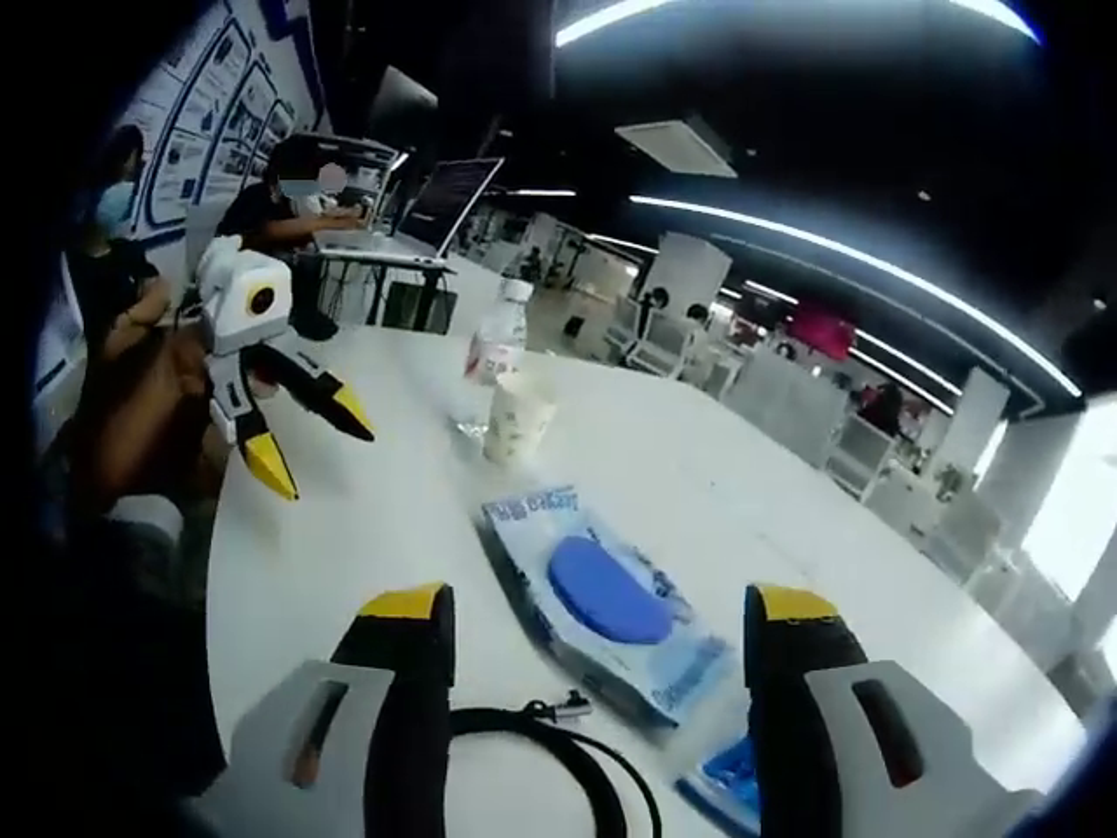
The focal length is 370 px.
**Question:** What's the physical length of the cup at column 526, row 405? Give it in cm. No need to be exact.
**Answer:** 10 cm

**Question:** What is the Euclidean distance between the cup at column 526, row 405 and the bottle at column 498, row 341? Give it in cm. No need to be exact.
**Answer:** 8 cm

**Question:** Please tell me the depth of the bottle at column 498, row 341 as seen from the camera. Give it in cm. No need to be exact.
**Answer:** 36 cm

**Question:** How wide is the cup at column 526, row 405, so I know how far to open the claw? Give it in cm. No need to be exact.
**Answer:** 6 cm

